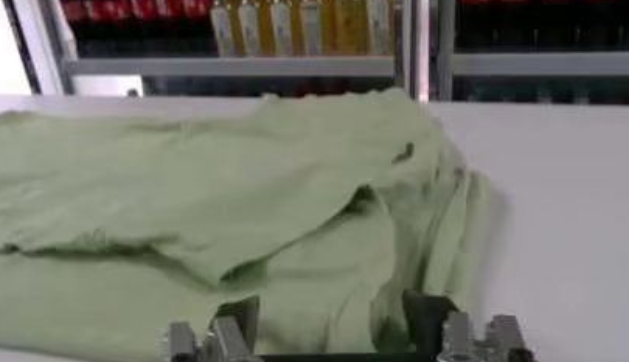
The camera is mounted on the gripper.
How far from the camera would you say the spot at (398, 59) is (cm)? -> 95.8 centimeters.
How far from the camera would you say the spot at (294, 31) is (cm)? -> 112.3 centimeters.
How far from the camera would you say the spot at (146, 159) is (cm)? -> 47.4 centimeters.
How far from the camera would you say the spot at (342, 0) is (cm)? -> 106.6 centimeters.
